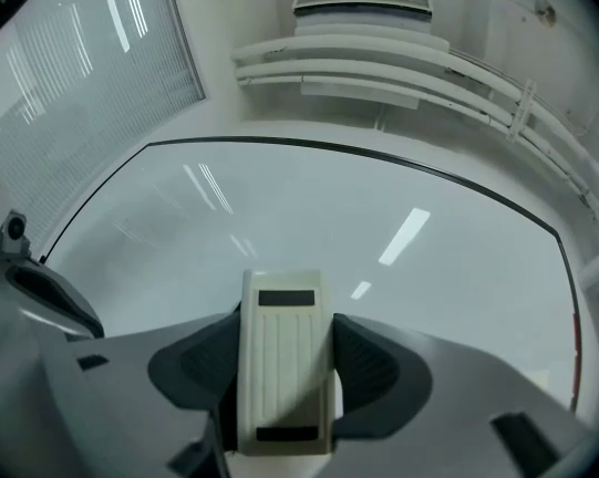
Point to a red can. Not visible.
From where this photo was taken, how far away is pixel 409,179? About 21.1 cm.
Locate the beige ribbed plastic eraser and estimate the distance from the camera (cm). 282,356, 7.8 cm
